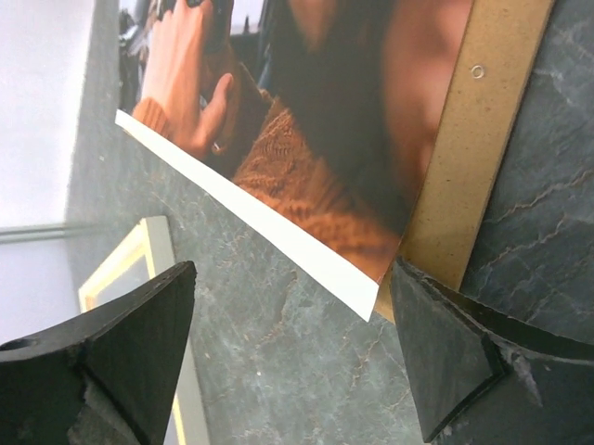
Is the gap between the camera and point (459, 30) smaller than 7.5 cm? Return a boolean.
False
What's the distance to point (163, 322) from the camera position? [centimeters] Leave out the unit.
11
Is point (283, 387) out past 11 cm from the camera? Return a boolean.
True
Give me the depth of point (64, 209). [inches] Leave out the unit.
37
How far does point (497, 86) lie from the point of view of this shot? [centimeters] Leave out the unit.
12
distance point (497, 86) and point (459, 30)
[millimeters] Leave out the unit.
23
